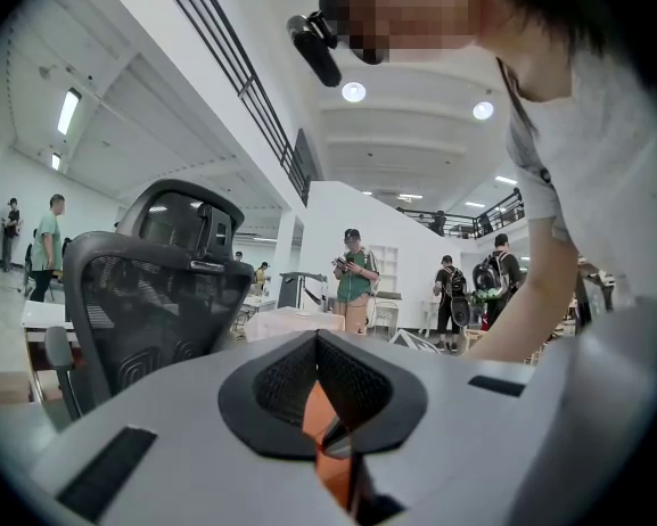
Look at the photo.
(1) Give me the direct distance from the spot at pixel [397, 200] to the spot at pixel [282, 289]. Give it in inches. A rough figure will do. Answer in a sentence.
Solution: A string stretched from the spot at pixel [397, 200] to the spot at pixel [282, 289] would measure 249 in.
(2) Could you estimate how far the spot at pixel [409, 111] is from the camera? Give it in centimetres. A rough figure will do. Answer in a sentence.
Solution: The distance between the lens and the spot at pixel [409, 111] is 339 cm.
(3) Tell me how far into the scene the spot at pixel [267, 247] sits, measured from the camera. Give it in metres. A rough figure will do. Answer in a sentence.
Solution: In camera coordinates, the spot at pixel [267, 247] has a depth of 4.99 m.
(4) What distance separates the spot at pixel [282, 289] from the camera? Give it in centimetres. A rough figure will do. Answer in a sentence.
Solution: From the lens, the spot at pixel [282, 289] is about 269 cm away.
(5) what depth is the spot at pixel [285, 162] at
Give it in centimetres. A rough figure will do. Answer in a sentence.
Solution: Looking through the camera, the spot at pixel [285, 162] is about 302 cm away.
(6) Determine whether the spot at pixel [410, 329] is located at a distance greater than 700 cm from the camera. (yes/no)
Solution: No
